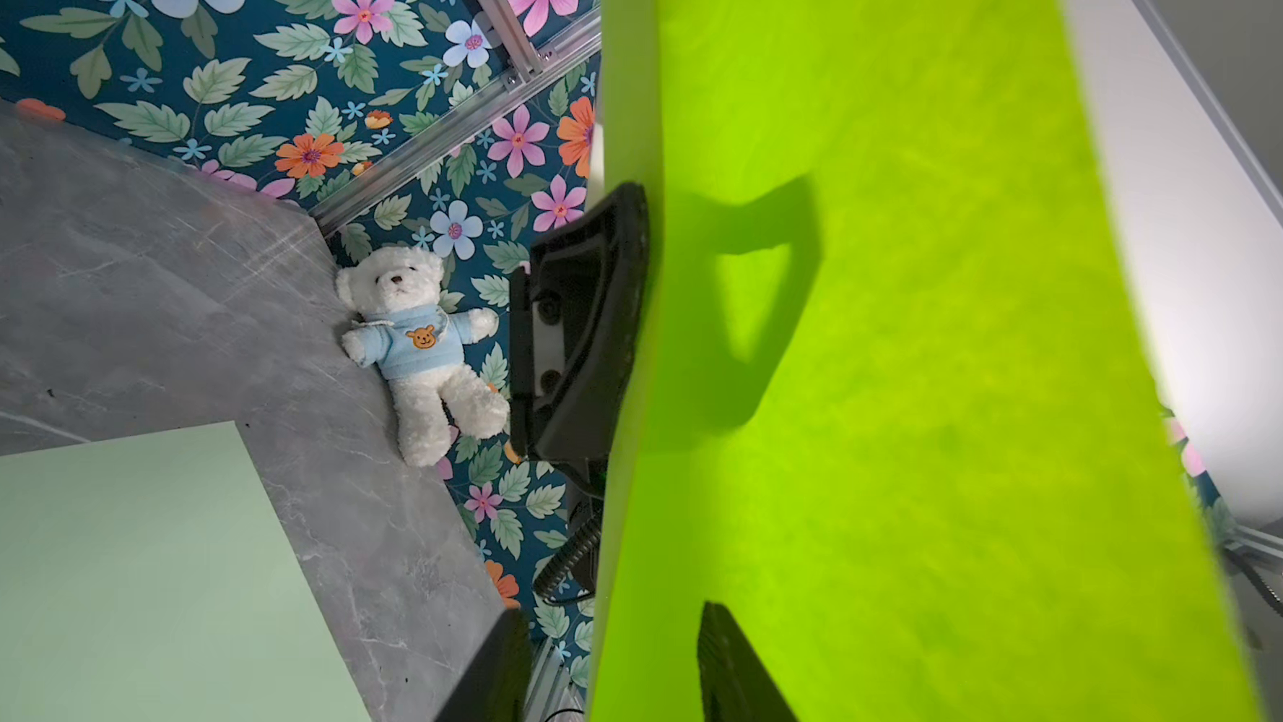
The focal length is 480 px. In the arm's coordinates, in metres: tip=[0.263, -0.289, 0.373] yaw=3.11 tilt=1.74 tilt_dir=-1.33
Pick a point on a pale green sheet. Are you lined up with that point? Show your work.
Pale green sheet: at (147, 660)
Spot straight below the gripper: below the image
Error right in the image ≈ -0.019 m
Error up in the image ≈ 0.204 m
Image right, in the arm's axes = (cos(yaw), sin(yaw)) = (cos(3.11), sin(3.11)) = (-1.000, 0.032)
Image up, in the arm's axes = (-sin(yaw), cos(yaw)) = (-0.032, -1.000)
Move = error right × image right + error up × image up = -0.019 × (-1.000, 0.032) + 0.204 × (-0.032, -1.000) = (0.012, -0.205) m
Target = tip + move = (0.263, -0.289) + (0.012, -0.205) = (0.275, -0.494) m
Length of the move = √(0.012² + (-0.205)²) = 0.205 m
Lined up (within 0.02 m)? 0.205 ≥ 0.02, so no
